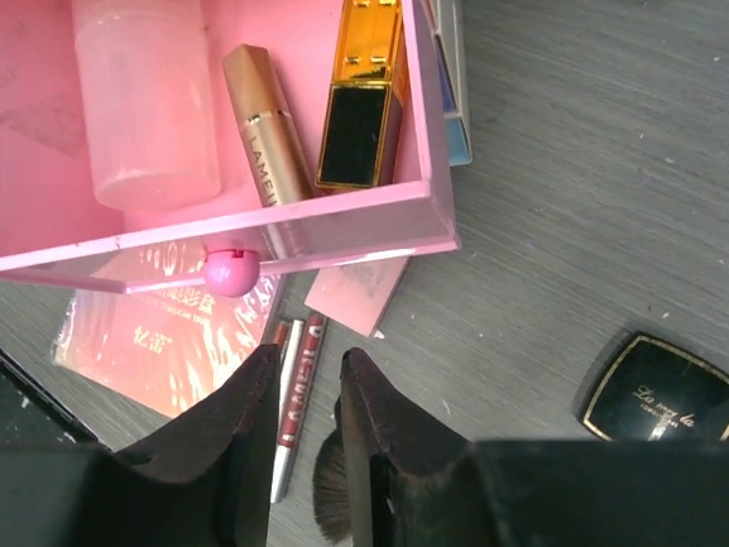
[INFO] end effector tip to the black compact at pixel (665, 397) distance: 24.0 cm.
